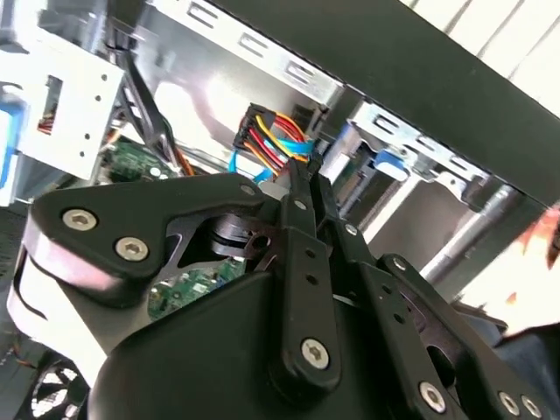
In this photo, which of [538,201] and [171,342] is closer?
[171,342]

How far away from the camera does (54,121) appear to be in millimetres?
159

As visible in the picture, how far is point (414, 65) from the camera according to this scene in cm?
14.3

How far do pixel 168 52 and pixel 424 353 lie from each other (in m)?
0.24

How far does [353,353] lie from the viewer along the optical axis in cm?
7.7

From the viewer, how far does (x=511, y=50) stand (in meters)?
0.31

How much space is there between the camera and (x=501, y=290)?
0.45 m

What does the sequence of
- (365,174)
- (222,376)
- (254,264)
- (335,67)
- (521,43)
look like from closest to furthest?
1. (222,376)
2. (254,264)
3. (335,67)
4. (365,174)
5. (521,43)

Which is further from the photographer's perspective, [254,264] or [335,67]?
[335,67]

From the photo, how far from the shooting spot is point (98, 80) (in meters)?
0.15

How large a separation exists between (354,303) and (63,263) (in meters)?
0.07

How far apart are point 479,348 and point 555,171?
5.03 inches

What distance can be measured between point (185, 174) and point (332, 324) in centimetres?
22.2

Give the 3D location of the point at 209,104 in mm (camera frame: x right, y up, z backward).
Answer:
(-64, 95, -318)

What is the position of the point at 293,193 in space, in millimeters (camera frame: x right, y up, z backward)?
(6, 5, -132)

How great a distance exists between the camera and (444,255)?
0.666 ft

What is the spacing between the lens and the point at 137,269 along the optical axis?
6.7cm
